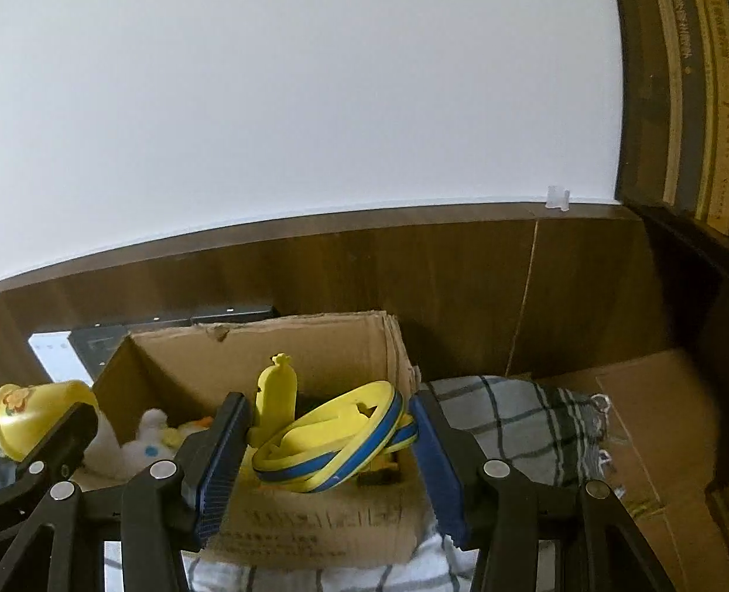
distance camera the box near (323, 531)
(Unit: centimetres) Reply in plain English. I'd estimate 17.4 cm.
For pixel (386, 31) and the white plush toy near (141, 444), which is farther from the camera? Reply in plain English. Looks like pixel (386, 31).
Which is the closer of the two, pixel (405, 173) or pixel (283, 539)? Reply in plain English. Pixel (283, 539).
